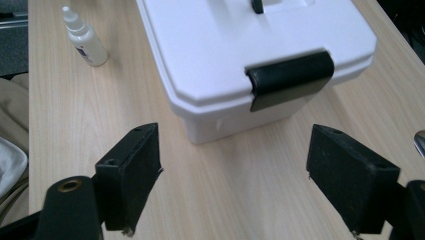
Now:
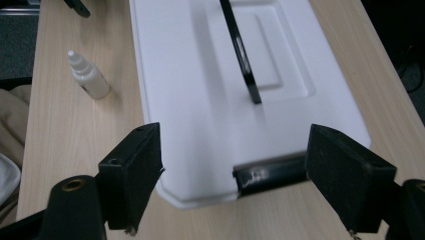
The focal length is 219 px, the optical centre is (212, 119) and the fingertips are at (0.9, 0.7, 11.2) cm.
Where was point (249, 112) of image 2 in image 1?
[252, 21]
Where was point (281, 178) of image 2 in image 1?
[293, 76]
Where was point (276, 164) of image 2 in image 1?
[285, 63]
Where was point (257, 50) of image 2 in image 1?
out of view
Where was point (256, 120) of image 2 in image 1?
[260, 28]
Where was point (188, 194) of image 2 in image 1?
[203, 92]
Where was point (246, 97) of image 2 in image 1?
[247, 8]
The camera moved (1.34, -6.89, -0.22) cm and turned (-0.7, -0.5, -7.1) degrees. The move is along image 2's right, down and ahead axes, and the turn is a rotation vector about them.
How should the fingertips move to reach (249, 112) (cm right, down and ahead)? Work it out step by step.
Same point in image 1: (252, 21)
Lens distortion: small
Corrected for the turn = (252, 21) rotated by (0.7, 0.5, 7.1) degrees = (266, 23)
Disparity in y = 23 - 112 = -89 px
Pixels from centre = 23 - 119 = -96 px
Depth = (focal length * move down - pixels from centre * move ahead) / disparity = (219 * (-6.89) - (-96) * (-0.22)) / (-89) = (-1508.91 - 21.12) / (-89) = -1530.03 / (-89) = 17.2 cm
Right of the camera = (x - centre x) * depth / focal length = (249 - 212) * 17.2 / 219 = 2.9 cm
Down from the camera = (y - centre y) * depth / focal length = (112 - 119) * 17.2 / 219 = -0.5 cm
From the fingertips = (right, down, depth) - fingertips = (2.9, -0.5, 17.2) - (0.9, 0.7, 11.2) = (2.0, -1.2, 6.0) cm
Would the fingertips close on that exact spot? no
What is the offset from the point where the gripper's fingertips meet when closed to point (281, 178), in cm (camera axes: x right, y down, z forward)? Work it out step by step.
Same point in image 1: (293, 76)
Lens distortion: small
Corrected for the turn = (293, 76) rotated by (0.7, 0.5, 7.1) degrees = (300, 84)
Disparity in y = 84 - 178 = -94 px
Pixels from centre = 84 - 119 = -35 px
Depth = (focal length * move down - pixels from centre * move ahead) / disparity = (219 * (-6.89) - (-35) * (-0.22)) / (-94) = (-1508.91 - 7.7) / (-94) = -1516.61 / (-94) = 16.1 cm
Right of the camera = (x - centre x) * depth / focal length = (281 - 212) * 16.1 / 219 = 5.1 cm
Down from the camera = (y - centre y) * depth / focal length = (178 - 119) * 16.1 / 219 = 4.3 cm
From the fingertips = (right, down, depth) - fingertips = (5.1, 4.3, 16.1) - (0.9, 0.7, 11.2) = (4.2, 3.6, 4.9) cm
Would the fingertips close on that exact spot? no
